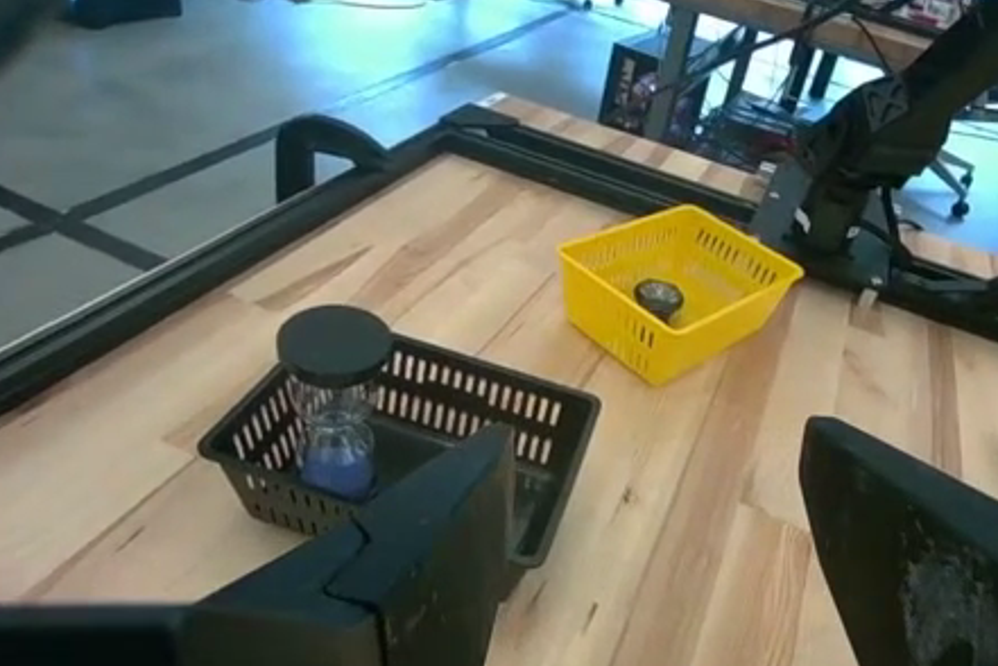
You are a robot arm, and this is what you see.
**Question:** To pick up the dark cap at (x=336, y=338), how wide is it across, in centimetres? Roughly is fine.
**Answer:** 5 cm

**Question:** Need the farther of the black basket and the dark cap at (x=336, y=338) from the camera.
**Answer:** the black basket

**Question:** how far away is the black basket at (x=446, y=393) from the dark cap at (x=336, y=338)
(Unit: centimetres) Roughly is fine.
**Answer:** 10 cm

